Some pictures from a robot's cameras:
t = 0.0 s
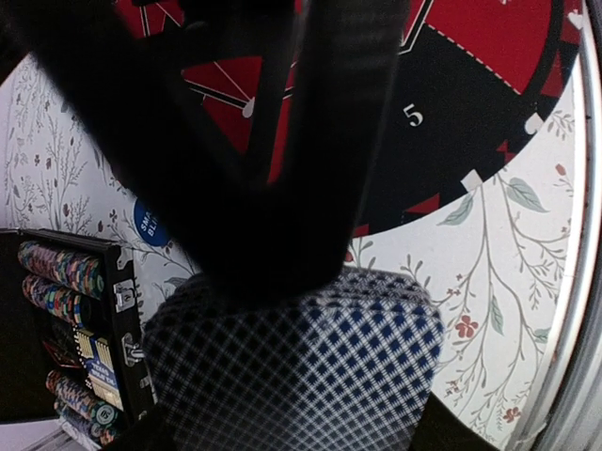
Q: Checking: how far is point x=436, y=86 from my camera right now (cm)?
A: Point x=436, y=86 sits about 17.6 cm away.
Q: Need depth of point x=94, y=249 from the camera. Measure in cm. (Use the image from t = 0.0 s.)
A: Looks like 24.4 cm.
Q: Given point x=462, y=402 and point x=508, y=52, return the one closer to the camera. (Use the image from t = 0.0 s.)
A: Point x=508, y=52 is closer.
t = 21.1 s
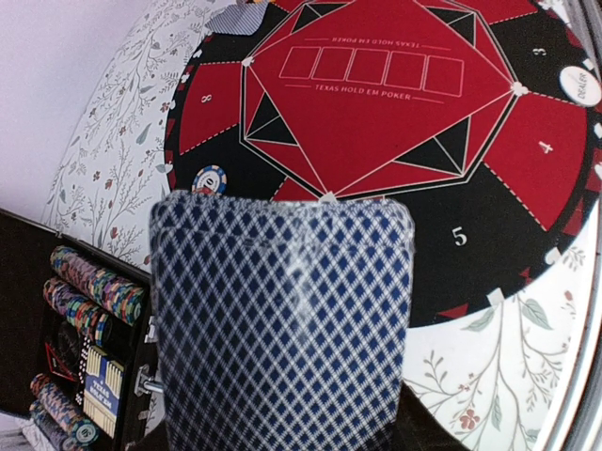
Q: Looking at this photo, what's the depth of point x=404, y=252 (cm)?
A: The depth is 7.1 cm.
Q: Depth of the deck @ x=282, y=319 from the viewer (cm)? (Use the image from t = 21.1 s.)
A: That's 6.5 cm.
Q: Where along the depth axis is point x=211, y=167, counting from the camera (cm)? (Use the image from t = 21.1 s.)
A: Roughly 31.3 cm.
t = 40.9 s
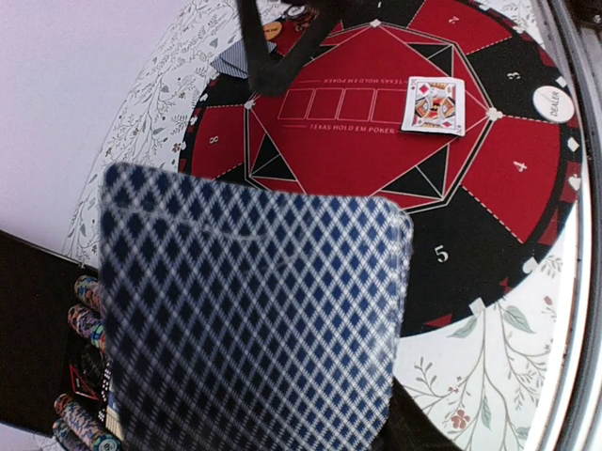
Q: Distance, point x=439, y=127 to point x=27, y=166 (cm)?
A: 60.8 cm or so.
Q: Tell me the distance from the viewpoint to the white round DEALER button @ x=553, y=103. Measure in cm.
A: It's 24.1 cm away.
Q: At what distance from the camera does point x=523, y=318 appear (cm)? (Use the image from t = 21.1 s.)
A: Around 19.0 cm.
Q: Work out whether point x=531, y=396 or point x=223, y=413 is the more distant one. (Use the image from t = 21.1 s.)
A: Point x=531, y=396 sits farther back.
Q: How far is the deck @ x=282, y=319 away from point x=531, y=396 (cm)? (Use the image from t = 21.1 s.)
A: roughly 23.5 cm
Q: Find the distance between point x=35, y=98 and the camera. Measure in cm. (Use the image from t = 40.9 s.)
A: 38.8 cm.
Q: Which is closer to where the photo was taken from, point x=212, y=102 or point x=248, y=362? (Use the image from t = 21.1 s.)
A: point x=248, y=362
